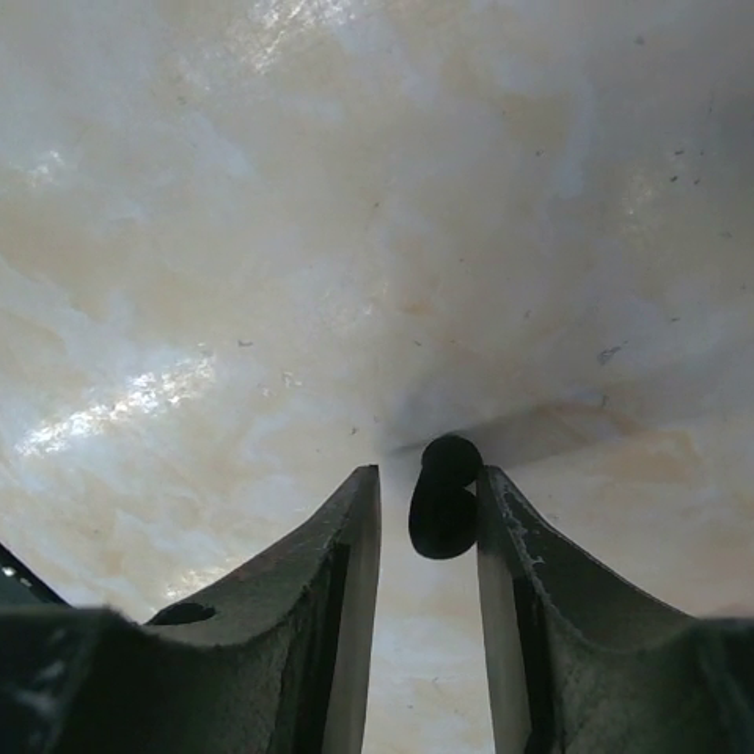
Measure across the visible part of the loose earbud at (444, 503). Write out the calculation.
Actual span ≈ 3.0 cm
Opposite edges: (440, 560), (451, 433)
Apparent span = sqrt((451 - 440)^2 + (560 - 433)^2) = 127 px
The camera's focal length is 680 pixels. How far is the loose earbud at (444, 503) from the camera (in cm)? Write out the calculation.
Depth = focal length * actual span / apparent span = 680 * 3.0 / 127 = 16.1 cm
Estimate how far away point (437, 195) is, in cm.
12.1
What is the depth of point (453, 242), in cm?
12.6
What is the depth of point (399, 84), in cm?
11.1
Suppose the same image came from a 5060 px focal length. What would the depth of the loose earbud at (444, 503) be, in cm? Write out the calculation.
Depth = focal length * actual span / apparent span = 5060 * 3.0 / 127 = 119.5 cm
